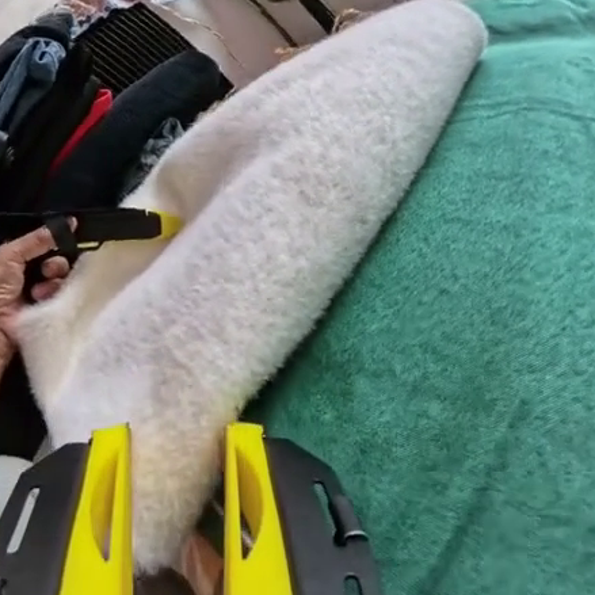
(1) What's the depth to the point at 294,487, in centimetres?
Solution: 8.6 cm.
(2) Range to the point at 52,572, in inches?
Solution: 1.9 in.
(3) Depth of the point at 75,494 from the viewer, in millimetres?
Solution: 70 mm.
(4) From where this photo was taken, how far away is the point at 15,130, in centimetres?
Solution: 36.9 cm.
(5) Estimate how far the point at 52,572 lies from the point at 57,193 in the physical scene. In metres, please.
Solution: 0.470 m.
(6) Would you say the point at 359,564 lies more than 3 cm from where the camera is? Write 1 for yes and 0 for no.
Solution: 1
